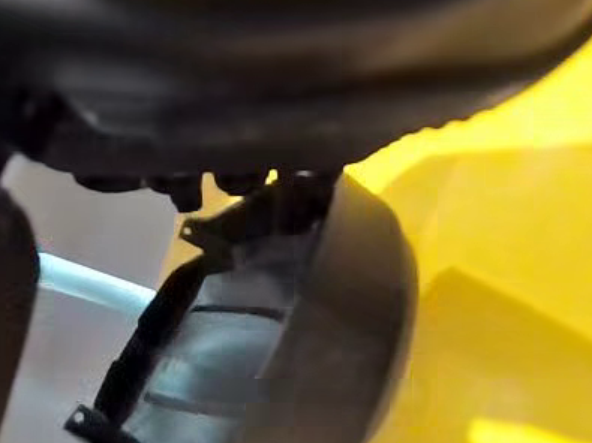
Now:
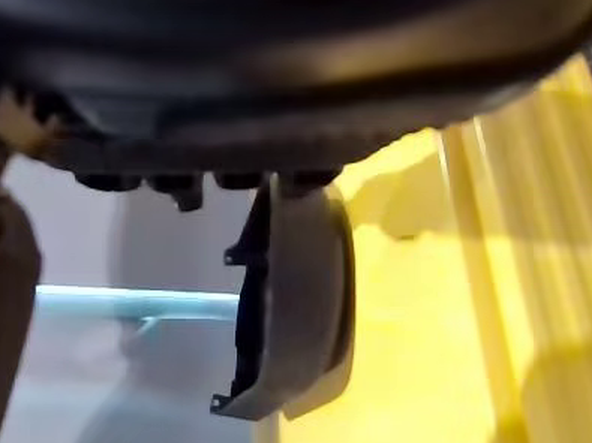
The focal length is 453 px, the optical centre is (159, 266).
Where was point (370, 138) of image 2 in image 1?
on the gripper
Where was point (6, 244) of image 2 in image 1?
on the gripper
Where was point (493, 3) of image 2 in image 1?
on the gripper
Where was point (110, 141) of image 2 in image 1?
on the gripper
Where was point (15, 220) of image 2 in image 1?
on the gripper
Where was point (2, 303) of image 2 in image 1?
on the gripper
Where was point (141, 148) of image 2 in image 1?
on the gripper
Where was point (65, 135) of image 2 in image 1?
on the gripper
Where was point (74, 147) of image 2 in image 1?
on the gripper
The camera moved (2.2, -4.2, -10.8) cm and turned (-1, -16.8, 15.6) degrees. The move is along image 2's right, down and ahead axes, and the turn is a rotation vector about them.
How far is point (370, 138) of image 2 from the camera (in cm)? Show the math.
Match in image 1: it moves with the camera, so can't triangulate
Depth ≈ 6.8 cm
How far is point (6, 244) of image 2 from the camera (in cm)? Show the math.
Match in image 1: it moves with the camera, so can't triangulate
Depth ≈ 6.5 cm
